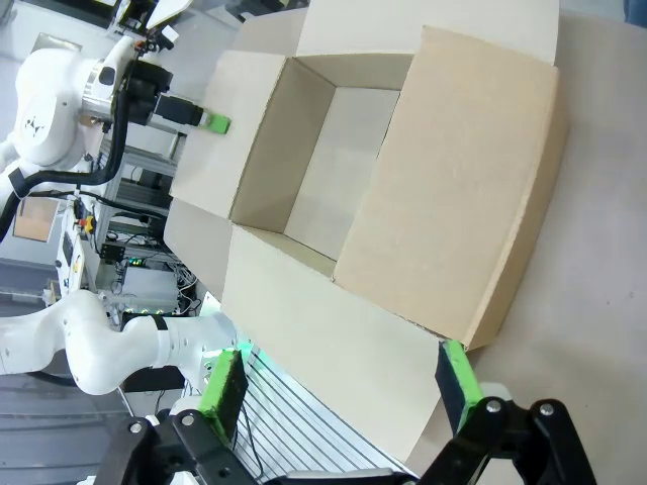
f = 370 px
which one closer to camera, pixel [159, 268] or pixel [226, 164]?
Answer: pixel [226, 164]
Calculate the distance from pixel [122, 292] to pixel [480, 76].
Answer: 7.8 feet
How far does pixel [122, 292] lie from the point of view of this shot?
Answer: 6.9 feet
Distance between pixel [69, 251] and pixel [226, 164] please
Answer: 7.1 feet
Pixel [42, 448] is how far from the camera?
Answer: 7.7 feet
